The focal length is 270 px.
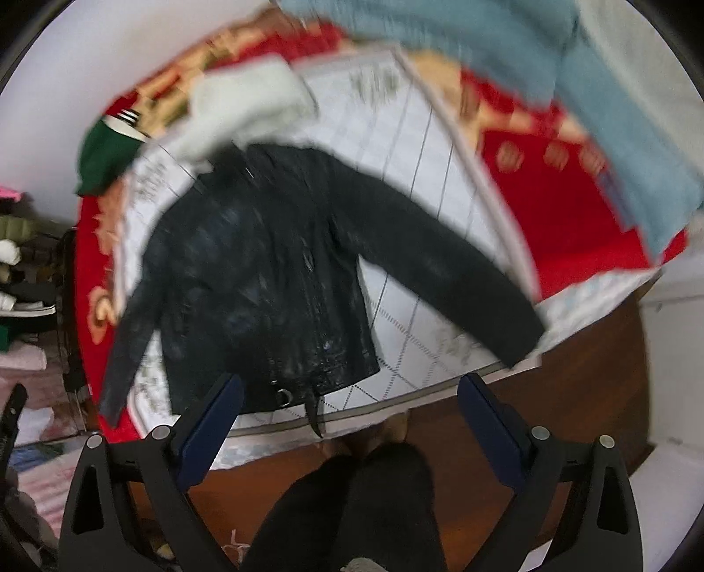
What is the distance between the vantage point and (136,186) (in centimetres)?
48.2

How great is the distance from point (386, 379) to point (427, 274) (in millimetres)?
146

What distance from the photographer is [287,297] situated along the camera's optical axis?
1.207 ft

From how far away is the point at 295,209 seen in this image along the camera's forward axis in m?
0.383

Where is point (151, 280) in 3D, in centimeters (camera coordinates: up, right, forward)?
(3.9, -36.0, 42.2)

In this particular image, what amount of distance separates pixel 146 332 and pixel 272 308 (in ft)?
0.921

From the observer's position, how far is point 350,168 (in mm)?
378

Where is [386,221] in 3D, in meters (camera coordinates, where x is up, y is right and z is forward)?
(0.107, 0.057, 0.354)

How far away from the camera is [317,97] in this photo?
0.418m

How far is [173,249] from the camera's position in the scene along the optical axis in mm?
417

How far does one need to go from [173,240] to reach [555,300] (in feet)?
2.117

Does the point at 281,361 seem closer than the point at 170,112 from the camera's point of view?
Yes

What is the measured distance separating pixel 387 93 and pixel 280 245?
13.87 inches

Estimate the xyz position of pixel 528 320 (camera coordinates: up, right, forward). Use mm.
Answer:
(-26, 252, 309)

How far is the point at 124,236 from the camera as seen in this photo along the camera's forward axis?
471 millimetres

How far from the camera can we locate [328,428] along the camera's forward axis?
1.170 feet

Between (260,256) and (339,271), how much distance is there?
0.393ft

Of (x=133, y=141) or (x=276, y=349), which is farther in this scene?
(x=133, y=141)

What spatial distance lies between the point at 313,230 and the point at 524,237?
0.318m

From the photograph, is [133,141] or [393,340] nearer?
[393,340]

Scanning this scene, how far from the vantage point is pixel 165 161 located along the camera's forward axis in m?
0.469
